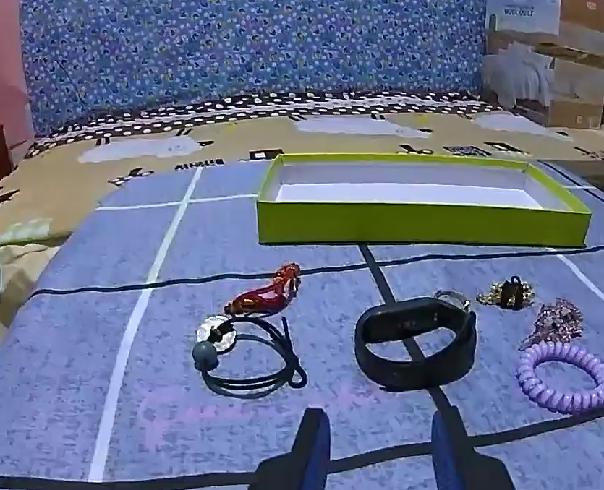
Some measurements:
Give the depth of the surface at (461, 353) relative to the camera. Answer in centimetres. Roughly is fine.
20
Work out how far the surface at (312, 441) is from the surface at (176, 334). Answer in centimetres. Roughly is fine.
16
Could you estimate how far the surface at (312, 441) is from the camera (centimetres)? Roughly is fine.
10
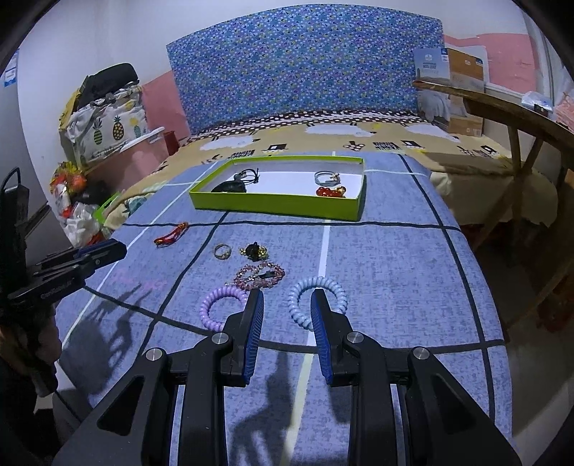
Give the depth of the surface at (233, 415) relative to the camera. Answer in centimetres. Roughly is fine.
12
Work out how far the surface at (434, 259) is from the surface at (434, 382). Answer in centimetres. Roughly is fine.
19
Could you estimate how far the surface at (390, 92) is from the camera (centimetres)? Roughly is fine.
111
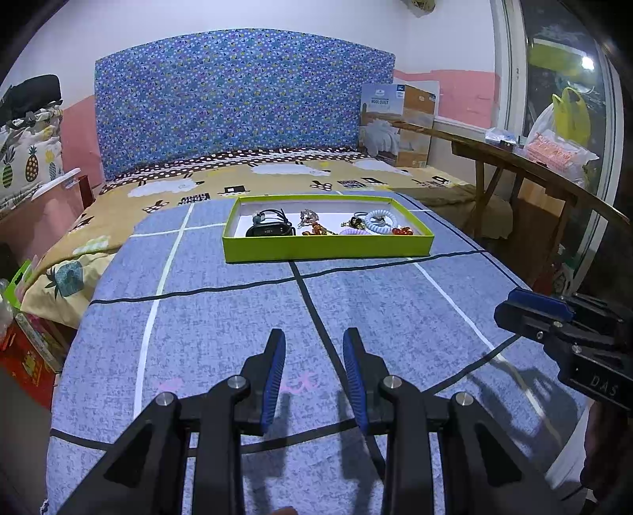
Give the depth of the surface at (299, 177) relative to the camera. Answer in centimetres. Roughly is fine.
90
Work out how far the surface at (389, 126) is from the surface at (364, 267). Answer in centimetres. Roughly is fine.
130
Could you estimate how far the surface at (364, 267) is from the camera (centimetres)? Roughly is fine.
29
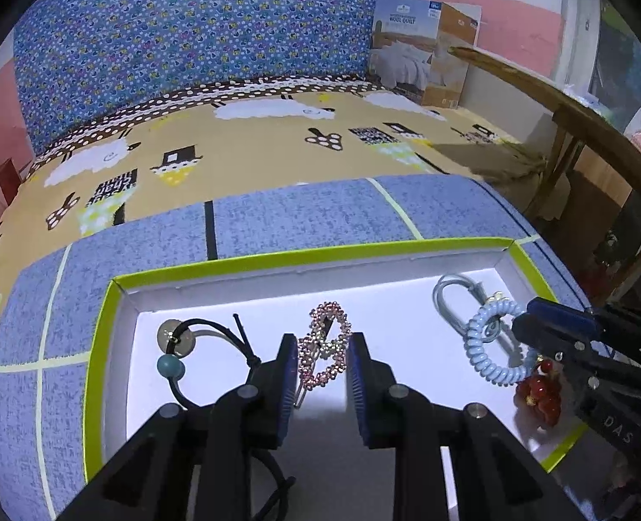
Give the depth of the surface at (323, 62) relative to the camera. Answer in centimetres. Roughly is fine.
100
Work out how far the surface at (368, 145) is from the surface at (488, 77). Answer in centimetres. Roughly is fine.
98
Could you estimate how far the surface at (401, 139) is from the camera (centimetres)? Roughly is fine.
55
